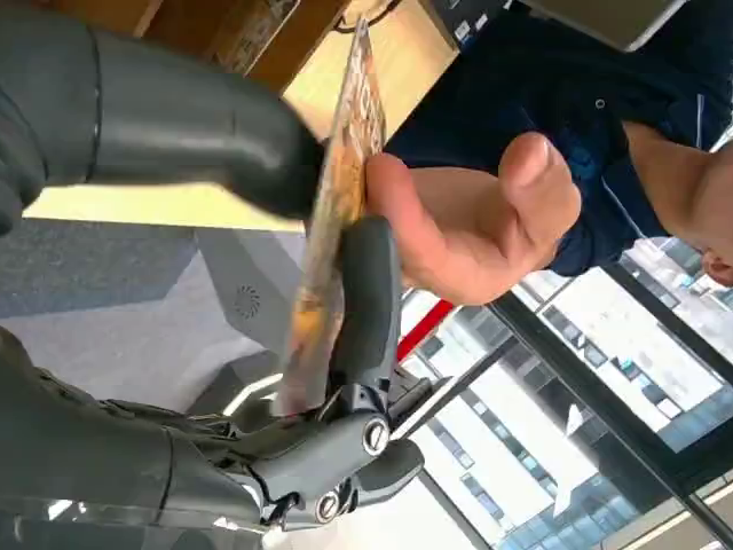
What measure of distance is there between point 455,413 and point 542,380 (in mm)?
663

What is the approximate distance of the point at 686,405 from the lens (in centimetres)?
299.2

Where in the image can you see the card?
[335, 218]

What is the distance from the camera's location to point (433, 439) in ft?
12.385

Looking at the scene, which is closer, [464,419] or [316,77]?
[316,77]

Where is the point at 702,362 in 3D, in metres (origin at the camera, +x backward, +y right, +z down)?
(-2.920, 1.905, 0.500)

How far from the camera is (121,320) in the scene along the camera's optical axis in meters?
1.886

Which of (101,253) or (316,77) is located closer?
(316,77)

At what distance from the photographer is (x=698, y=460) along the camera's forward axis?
285.2 cm

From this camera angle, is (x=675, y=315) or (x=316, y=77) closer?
(x=316, y=77)

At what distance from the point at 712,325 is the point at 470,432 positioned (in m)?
1.664

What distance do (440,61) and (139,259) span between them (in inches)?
55.88

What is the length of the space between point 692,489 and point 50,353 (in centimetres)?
331.6

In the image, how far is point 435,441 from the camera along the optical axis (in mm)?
3762

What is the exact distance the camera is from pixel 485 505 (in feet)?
11.969

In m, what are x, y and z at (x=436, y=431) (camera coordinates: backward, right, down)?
(-3.761, 0.523, 1.179)

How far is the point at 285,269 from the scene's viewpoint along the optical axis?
4.597ft

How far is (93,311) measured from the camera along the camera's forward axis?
172.2 centimetres
